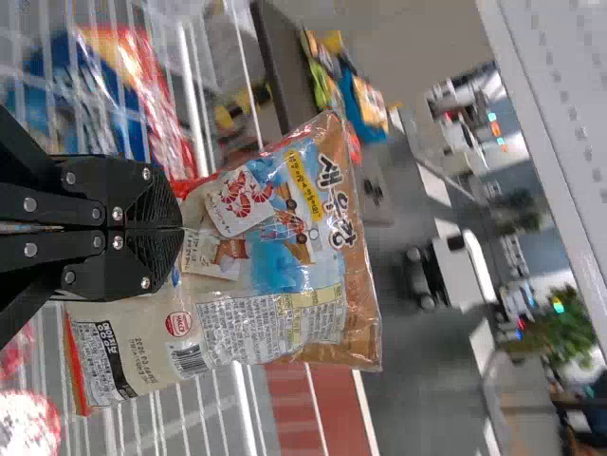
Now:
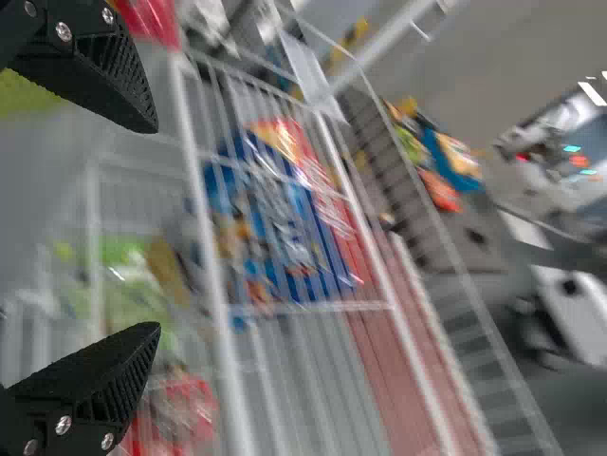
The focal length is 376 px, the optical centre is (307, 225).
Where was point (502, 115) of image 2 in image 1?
[424, 71]
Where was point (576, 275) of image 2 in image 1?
[466, 232]
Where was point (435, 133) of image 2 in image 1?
[353, 76]
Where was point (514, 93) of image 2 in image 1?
[439, 51]
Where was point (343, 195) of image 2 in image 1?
[189, 131]
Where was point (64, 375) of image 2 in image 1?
on the gripper
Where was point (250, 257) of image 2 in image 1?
hidden
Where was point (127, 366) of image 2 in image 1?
on the gripper
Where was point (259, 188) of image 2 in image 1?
[80, 109]
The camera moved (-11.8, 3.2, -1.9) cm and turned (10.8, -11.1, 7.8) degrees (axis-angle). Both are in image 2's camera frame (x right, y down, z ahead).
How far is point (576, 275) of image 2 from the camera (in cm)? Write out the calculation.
Same point in image 1: (466, 232)
Lens distortion: small
With the camera's turn undone = (466, 232) rotated by (-10.8, 11.1, -7.8) degrees = (569, 279)
Disparity in x = 569 - 576 = -7 px, too small to triangulate
Depth ~ 337.1 cm
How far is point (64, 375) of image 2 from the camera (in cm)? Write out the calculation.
Same point in image 1: it moves with the camera, so can't triangulate
Depth ~ 10.1 cm
